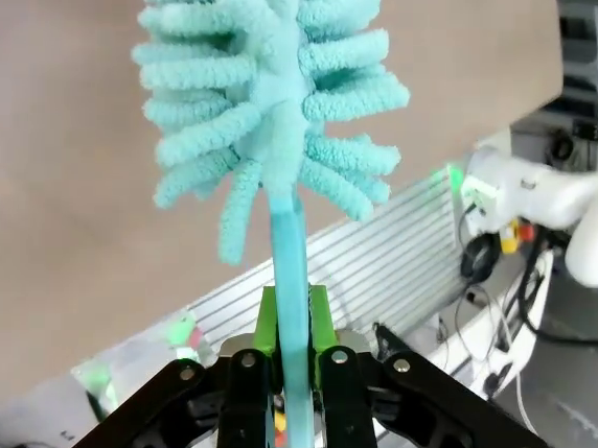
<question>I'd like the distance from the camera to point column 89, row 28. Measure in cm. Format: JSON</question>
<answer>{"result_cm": 27.7}</answer>
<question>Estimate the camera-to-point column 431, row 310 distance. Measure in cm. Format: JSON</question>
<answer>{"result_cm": 92.3}</answer>
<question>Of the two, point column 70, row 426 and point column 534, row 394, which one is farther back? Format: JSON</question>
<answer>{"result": "point column 534, row 394"}</answer>
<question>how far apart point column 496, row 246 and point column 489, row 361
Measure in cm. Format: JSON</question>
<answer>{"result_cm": 38.6}</answer>
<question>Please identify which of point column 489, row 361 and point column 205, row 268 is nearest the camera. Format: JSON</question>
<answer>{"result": "point column 205, row 268"}</answer>
